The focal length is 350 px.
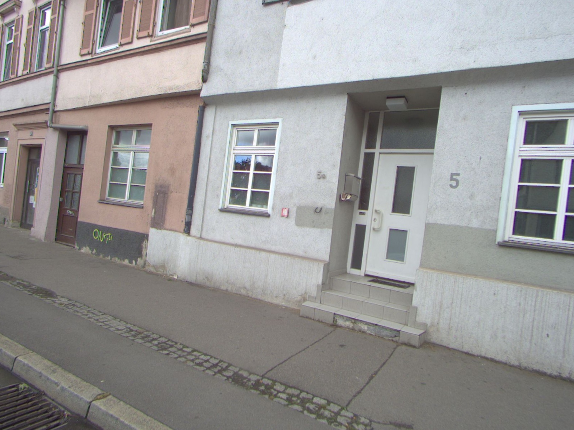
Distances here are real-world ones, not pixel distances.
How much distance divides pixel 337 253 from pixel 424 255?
1398 millimetres

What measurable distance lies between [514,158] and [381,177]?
6.92ft

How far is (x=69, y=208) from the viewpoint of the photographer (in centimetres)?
955

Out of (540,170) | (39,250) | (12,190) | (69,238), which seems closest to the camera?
(540,170)

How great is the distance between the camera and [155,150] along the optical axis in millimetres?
7704

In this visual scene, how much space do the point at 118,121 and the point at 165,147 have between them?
178 centimetres

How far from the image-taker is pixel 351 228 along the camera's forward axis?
6.35 metres

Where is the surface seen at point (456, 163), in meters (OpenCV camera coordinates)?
(2.27, -0.66, 4.88)

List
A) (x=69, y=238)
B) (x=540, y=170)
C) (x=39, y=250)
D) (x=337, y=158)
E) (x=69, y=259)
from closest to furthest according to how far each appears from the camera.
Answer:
(x=540, y=170), (x=337, y=158), (x=69, y=259), (x=39, y=250), (x=69, y=238)

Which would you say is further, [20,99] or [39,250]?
[20,99]

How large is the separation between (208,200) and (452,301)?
463cm

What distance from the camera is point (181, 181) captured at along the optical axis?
7280 mm

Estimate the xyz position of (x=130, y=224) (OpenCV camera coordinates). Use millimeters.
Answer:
(-3566, 210, 7929)

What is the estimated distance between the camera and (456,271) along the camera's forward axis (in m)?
4.75

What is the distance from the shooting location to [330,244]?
567 centimetres

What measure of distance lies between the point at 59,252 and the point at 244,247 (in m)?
5.09

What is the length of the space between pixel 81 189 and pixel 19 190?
12.3 ft

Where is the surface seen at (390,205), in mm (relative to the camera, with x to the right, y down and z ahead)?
(1775, -149, 6192)

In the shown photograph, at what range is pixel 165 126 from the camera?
24.9 ft

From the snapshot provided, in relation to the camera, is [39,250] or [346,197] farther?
[39,250]

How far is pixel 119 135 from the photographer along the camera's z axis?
863 cm

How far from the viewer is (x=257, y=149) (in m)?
6.53

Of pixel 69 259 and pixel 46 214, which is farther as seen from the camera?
pixel 46 214
